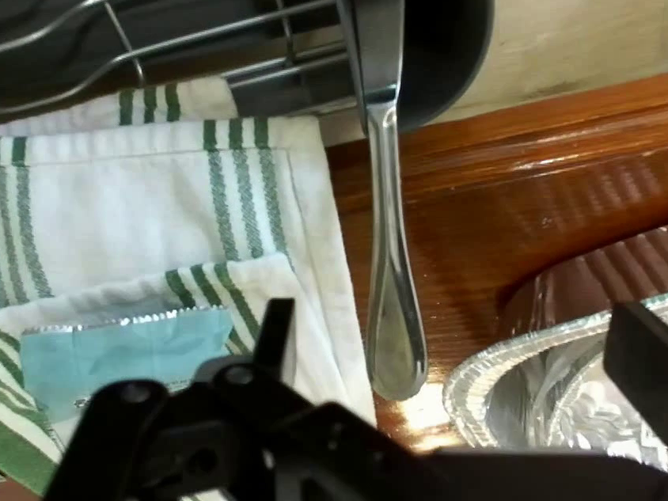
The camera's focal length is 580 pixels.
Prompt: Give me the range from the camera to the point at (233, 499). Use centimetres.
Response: 11.3cm

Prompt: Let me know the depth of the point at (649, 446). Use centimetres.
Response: 37.4cm

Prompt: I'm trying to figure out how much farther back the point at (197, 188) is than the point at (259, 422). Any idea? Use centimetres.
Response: 16.0cm

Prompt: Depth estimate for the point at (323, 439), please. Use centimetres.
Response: 8.9cm

